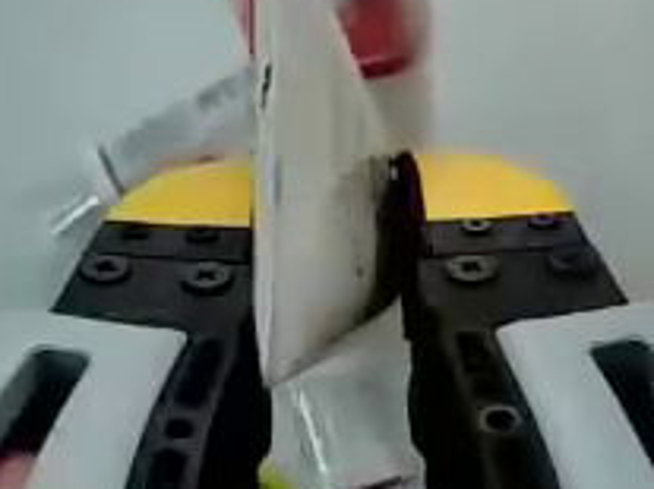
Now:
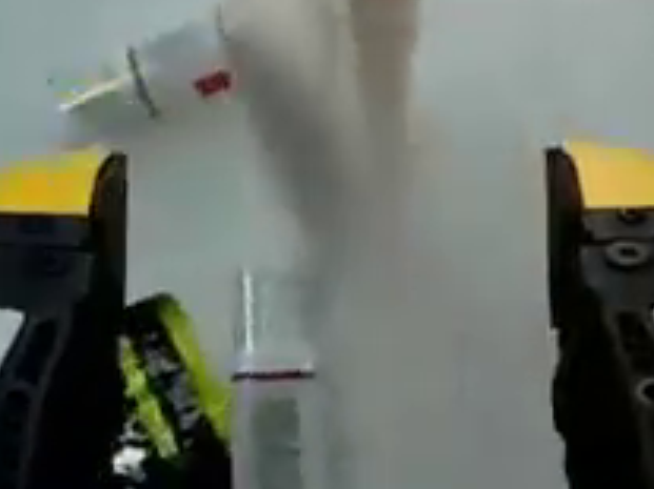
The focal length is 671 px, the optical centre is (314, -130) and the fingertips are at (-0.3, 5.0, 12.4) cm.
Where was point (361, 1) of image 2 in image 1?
[379, 92]
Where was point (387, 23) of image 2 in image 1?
[407, 110]
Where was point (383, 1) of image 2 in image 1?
[398, 89]
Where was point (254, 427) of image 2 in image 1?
out of view
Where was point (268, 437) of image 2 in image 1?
out of view
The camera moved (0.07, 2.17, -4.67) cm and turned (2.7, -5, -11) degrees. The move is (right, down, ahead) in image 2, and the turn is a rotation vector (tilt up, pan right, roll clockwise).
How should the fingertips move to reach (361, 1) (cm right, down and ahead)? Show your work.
Same point in image 1: (379, 92)
Lens distortion: small
Corrected for the turn = (379, 92) rotated by (-2.7, 5, 11) degrees = (392, 144)
Parallax in y = 144 - 1 = 143 px
Pixels from centre = 144 - (-130) = 274 px
Depth = (focal length * move down - pixels from centre * move ahead) / parallax = (671 * 2.17 - 274 * (-4.67)) / 143 = (1456.07 - (-1279.58)) / 143 = 2735.65 / 143 = 19.1 cm
Right of the camera = (x - centre x) * depth / focal length = (361 - 314) * 19.1 / 671 = 1.3 cm
Down from the camera = (y - centre y) * depth / focal length = (1 - (-130)) * 19.1 / 671 = 3.7 cm
From the fingertips = (right, down, depth) - fingertips = (1.3, 3.7, 19.1) - (-0.3, 5.0, 12.4) = (1.6, -1.3, 6.7) cm
If I closed now, would that point be between the fingertips? no
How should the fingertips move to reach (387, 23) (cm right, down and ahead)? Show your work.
Same point in image 1: (407, 110)
Lens distortion: large, but it mostly cancels out here
Corrected for the turn = (407, 110) rotated by (-2.7, 5, 11) degrees = (417, 169)
Parallax in y = 169 - 23 = 146 px
Pixels from centre = 169 - (-130) = 299 px
Depth = (focal length * move down - pixels from centre * move ahead) / parallax = (671 * 2.17 - 299 * (-4.67)) / 146 = (1456.07 - (-1396.33)) / 146 = 2852.4 / 146 = 19.5 cm
Right of the camera = (x - centre x) * depth / focal length = (387 - 314) * 19.5 / 671 = 2.1 cm
Down from the camera = (y - centre y) * depth / focal length = (23 - (-130)) * 19.5 / 671 = 4.4 cm
From the fingertips = (right, down, depth) - fingertips = (2.1, 4.4, 19.5) - (-0.3, 5.0, 12.4) = (2.4, -0.6, 7.1) cm
If I closed now, would that point be between the fingertips? no
